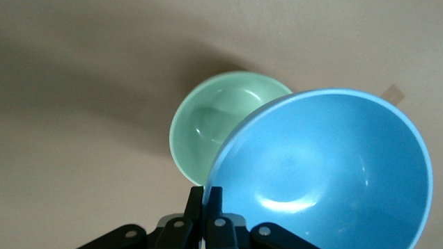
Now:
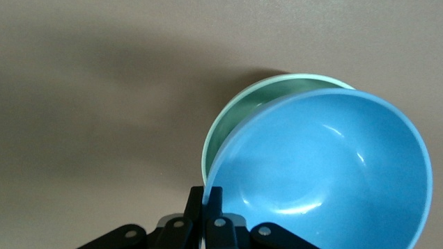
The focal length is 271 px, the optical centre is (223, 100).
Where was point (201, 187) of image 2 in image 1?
on the gripper
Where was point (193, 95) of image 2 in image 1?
[166, 76]
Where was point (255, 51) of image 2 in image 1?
[220, 48]
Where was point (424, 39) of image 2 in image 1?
[344, 58]
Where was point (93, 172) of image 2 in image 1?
[70, 130]
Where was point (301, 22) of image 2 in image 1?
[259, 31]
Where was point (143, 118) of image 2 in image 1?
[121, 90]
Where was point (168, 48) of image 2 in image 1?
[150, 35]
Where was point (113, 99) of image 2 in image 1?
[97, 70]
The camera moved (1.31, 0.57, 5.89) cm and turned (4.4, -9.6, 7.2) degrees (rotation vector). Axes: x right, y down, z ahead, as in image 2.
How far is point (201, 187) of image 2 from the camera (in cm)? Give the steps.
Match in image 1: it moves with the camera, so can't triangulate
Depth ≈ 16.1 cm
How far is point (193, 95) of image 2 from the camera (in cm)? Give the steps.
Match in image 1: (166, 76)
Lens distortion: small
Without the rotation = (166, 76) rotated by (-4.4, 9.6, -7.2) degrees = (211, 101)
Shift in x = 211 - 193 = 18 px
Pixels from centre = 211 - 223 = -12 px
Depth = (focal length · move right - pixels from centre · move ahead) / shift = (271 · 1.31 - (-12) · 5.89) / 18 = (355.01 - (-70.68)) / 18 = 425.69 / 18 = 23.6 cm
